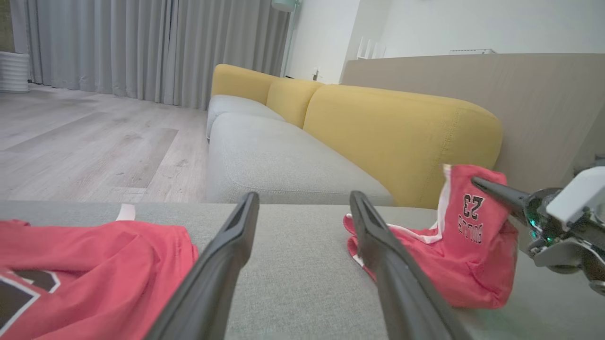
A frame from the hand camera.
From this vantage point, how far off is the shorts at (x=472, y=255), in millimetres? 267 millimetres.
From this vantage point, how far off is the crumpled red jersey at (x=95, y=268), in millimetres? 189 millimetres.
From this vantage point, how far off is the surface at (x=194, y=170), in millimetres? 1343 millimetres.
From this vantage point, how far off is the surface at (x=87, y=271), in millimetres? 195 millimetres.
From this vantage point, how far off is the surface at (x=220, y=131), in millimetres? 1036 millimetres.
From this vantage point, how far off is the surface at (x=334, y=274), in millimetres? 273 millimetres.
